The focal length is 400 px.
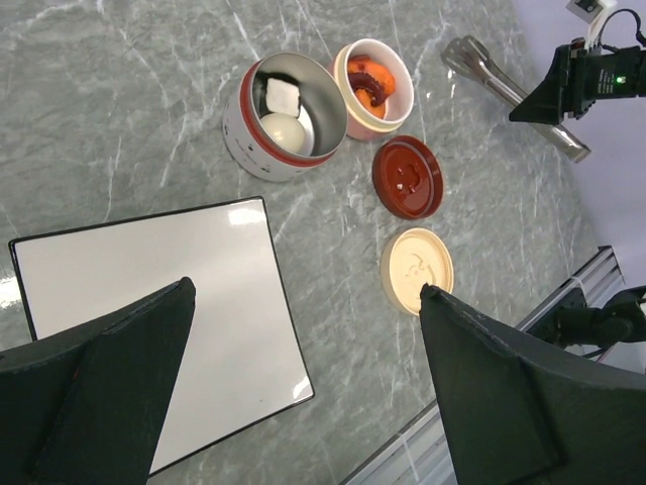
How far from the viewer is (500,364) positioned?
0.270ft

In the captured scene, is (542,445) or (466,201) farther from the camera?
(466,201)

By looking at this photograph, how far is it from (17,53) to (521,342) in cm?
43.5

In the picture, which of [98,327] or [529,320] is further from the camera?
[529,320]

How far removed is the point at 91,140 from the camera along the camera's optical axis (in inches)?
13.97

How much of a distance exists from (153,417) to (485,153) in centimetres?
67.4

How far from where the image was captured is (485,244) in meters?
0.63

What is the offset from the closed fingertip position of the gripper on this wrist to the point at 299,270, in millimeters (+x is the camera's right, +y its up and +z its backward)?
(-19, -11, -297)

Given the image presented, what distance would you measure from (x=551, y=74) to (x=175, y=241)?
0.53m

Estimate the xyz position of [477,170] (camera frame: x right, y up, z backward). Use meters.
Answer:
(0.257, 0.123, -0.649)

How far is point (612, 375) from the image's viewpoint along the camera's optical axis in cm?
6.8

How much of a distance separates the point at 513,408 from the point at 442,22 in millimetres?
732

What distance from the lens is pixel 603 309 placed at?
620 millimetres

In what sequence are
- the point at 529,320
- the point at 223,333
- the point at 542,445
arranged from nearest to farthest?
the point at 542,445 → the point at 223,333 → the point at 529,320

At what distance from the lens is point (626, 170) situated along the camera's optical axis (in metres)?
0.79

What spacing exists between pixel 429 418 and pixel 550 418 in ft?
1.65

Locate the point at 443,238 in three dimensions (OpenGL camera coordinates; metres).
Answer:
(0.179, 0.009, -0.581)

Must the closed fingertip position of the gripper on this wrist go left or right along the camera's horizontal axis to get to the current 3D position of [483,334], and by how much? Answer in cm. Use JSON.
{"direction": "right", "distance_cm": 4.4}

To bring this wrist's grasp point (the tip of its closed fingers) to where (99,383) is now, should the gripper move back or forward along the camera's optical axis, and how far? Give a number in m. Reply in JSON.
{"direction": "back", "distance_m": 0.062}

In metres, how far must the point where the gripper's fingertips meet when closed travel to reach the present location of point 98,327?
0.07

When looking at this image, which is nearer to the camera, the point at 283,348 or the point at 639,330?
the point at 283,348

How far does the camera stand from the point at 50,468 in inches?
2.93

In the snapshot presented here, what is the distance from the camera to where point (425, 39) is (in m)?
0.63

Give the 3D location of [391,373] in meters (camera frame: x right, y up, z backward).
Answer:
(0.087, -0.160, -0.493)

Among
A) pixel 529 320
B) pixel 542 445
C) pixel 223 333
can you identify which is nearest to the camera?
pixel 542 445

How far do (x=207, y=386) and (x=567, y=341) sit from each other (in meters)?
0.61

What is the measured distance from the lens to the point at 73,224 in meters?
0.34
